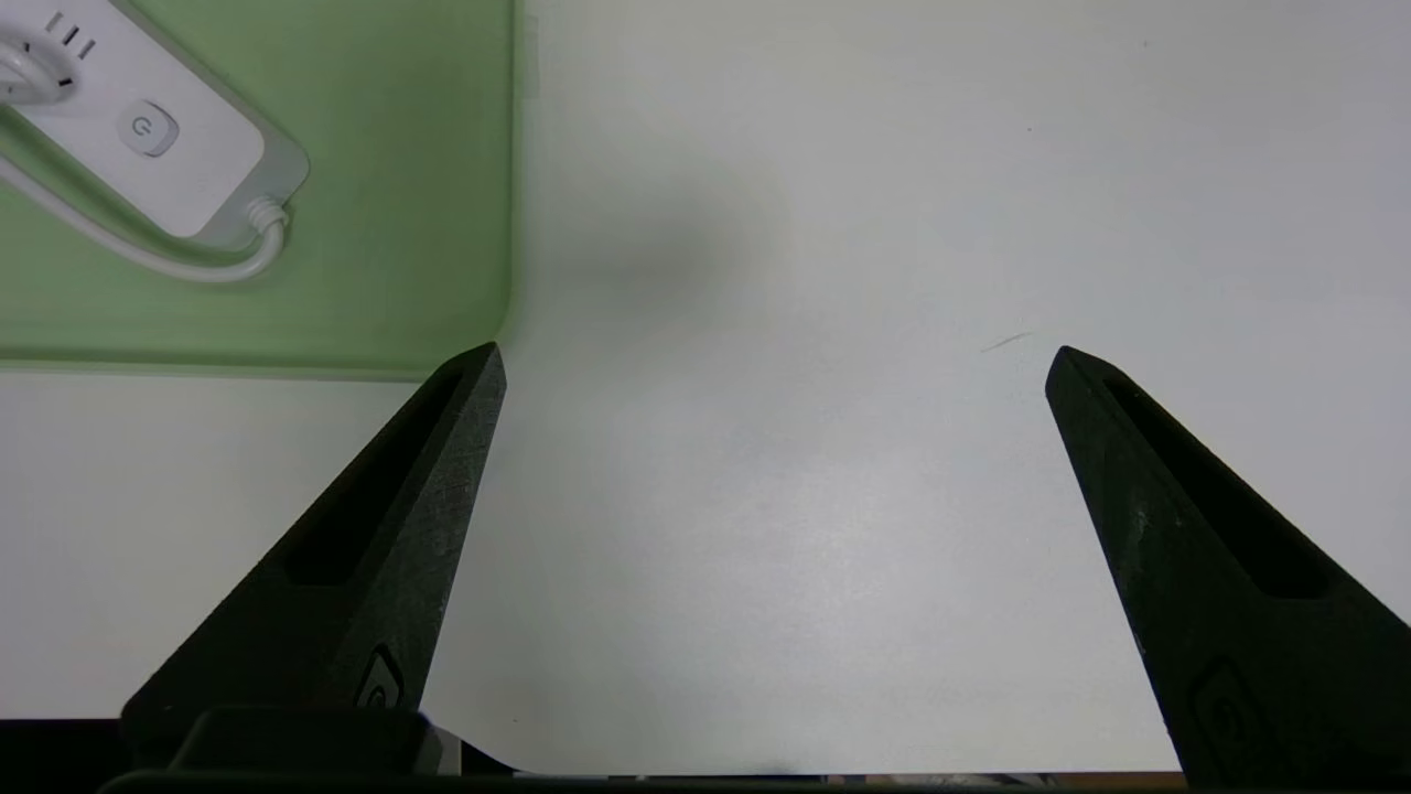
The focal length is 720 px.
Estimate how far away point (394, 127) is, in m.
0.27
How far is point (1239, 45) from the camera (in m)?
0.29
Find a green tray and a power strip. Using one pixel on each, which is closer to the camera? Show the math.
Green tray: pixel (379, 75), depth: about 27.2 cm
Power strip: pixel (149, 122), depth: about 23.8 cm
Depths: 23.8 < 27.2
Closer to the camera: power strip
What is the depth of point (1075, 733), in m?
0.31
